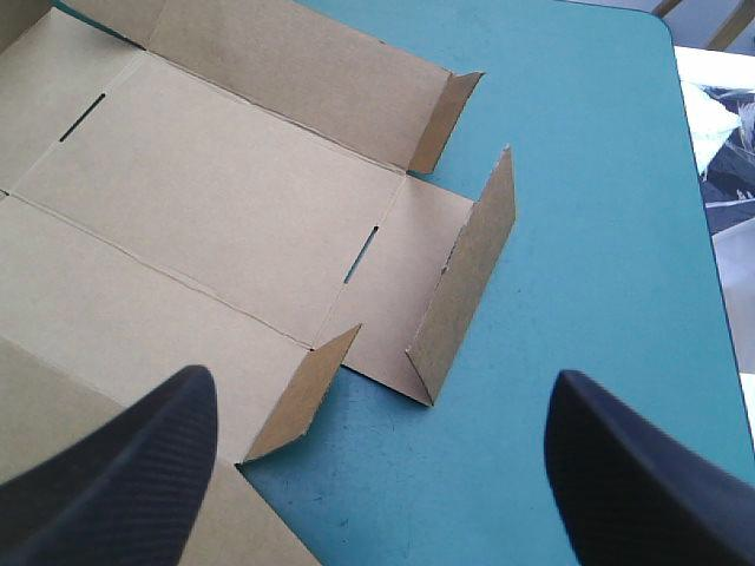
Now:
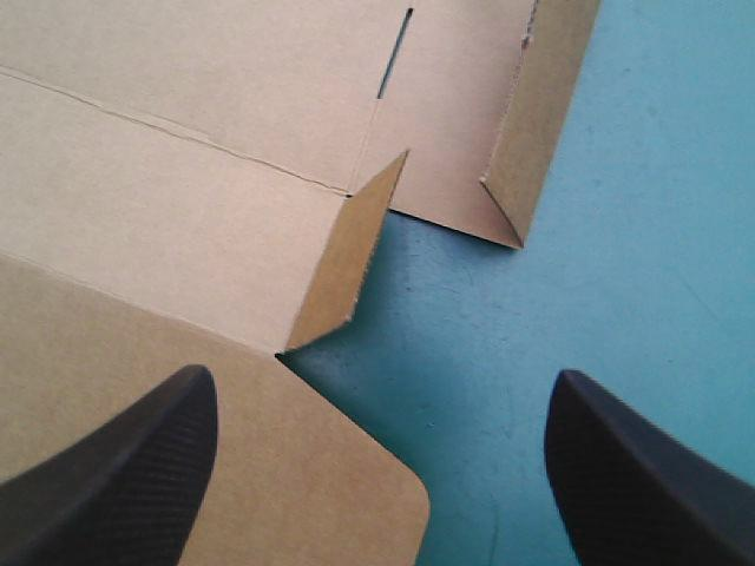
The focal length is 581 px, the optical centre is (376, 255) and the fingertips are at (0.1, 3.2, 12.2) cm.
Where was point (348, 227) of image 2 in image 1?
[309, 371]
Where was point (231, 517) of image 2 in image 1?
out of view
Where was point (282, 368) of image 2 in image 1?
[239, 476]
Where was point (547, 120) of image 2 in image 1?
[458, 318]
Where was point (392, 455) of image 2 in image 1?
[312, 558]
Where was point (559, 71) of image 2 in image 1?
[469, 287]
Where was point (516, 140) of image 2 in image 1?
[432, 328]
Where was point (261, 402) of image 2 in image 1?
[216, 502]
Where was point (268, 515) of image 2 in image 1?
out of view
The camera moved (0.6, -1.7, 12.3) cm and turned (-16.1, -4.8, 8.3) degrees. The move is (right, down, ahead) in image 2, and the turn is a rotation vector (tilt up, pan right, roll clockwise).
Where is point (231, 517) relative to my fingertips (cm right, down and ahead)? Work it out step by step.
Match in image 1: out of view, so can't triangulate
Estimated depth ≈ 29.6 cm
Right of the camera ≈ -7.3 cm
Down from the camera ≈ 13.2 cm
From the fingertips = (right, down, depth) − fingertips = (-7.3, 13.2, 29.6) − (0.1, 3.2, 12.2) = (-7.4, 10.0, 17.4) cm
Between the fingers? no
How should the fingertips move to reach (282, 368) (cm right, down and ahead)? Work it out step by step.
Match in image 1: (239, 476)
Lens distortion: small
Without the rotation = (239, 476) rotated by (16.1, 4.8, -8.3) degrees = (316, 314)
Parallax in y = 314 − 368 = -54 px
Pixels from centre = 314 − 255 = 59 px
Depth = (focal length × move down − pixels from centre × move ahead) ÷ parallax = (581 × (-1.7) − 59 × 12.3) ÷ (-54) = (-987.7 − 725.7) ÷ (-54) = -1713.4 ÷ (-54) = 31.7 cm
Right of the camera = (x − centre x) × depth ÷ focal length = (282 − 376) × 31.7 ÷ 581 = -5.1 cm
Down from the camera = (y − centre y) × depth ÷ focal length = (368 − 255) × 31.7 ÷ 581 = 6.2 cm
From the fingertips = (right, down, depth) − fingertips = (-5.1, 6.2, 31.7) − (0.1, 3.2, 12.2) = (-5.2, 3.0, 19.5) cm
Between the fingers? no
